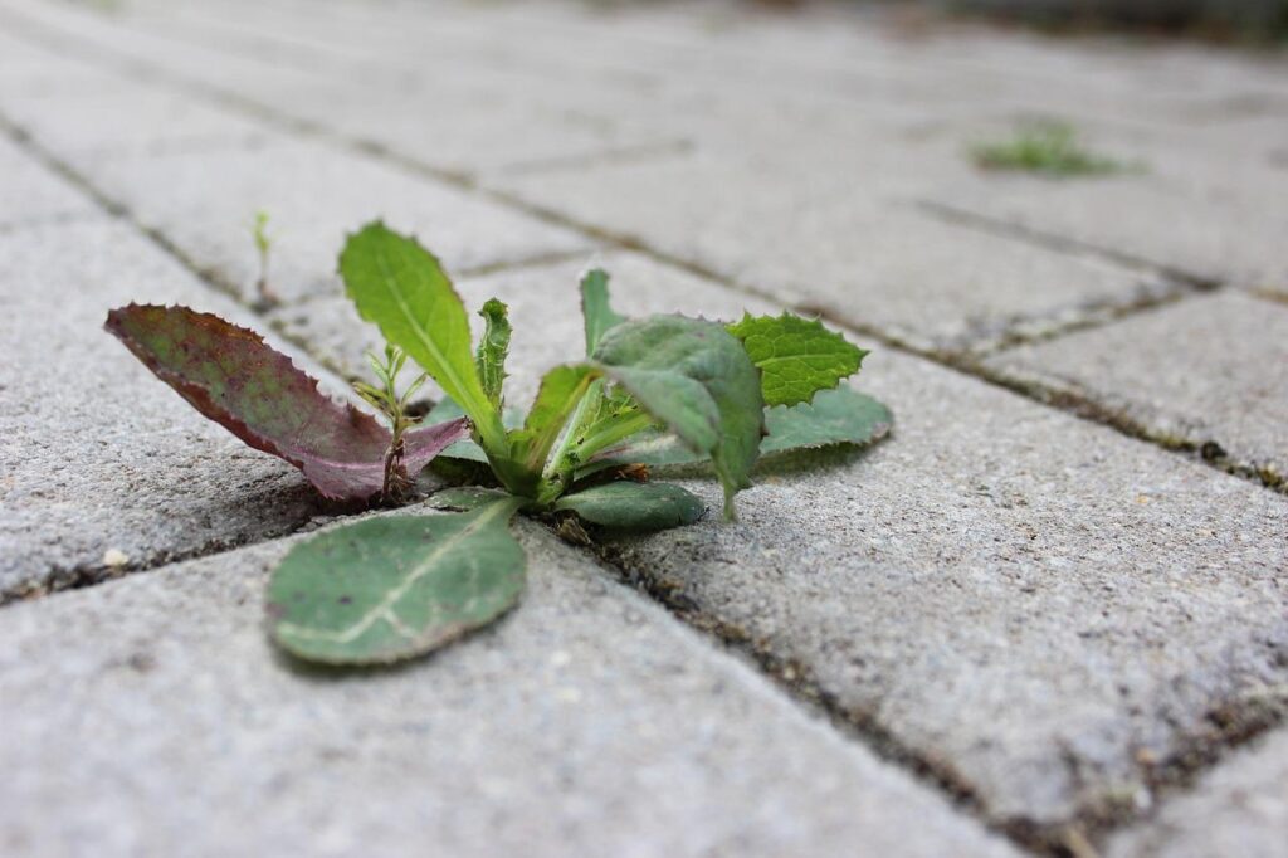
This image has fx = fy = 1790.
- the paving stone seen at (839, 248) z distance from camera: 19.6 inches
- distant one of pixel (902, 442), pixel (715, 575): Pixel (902, 442)
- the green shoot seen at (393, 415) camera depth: 11.9 inches
